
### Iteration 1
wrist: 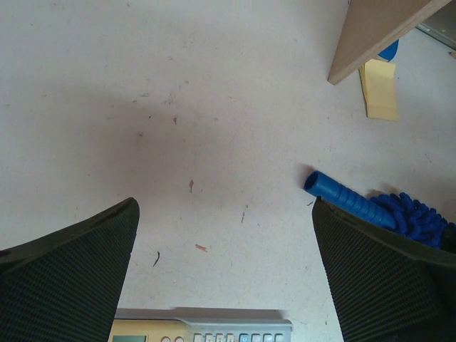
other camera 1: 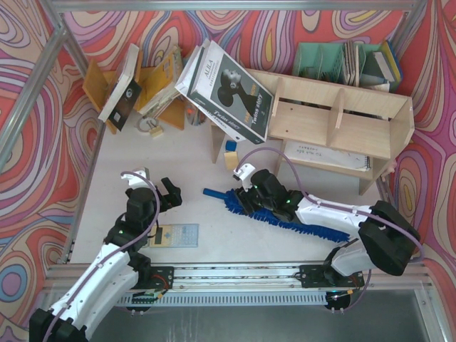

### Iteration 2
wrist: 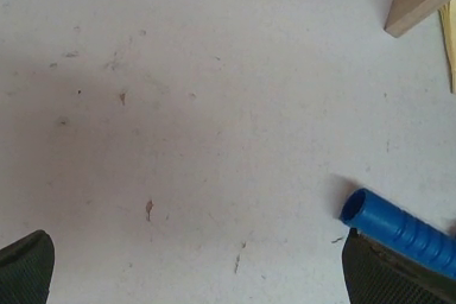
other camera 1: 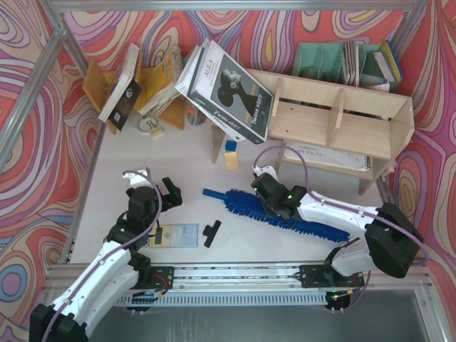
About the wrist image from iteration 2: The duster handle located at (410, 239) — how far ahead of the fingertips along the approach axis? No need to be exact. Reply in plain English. 64 mm in the pointing direction.
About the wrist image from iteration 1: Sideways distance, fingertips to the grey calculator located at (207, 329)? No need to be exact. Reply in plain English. For the grey calculator located at (207, 329): 15 mm to the left.
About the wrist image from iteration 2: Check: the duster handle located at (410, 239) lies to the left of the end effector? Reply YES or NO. NO.
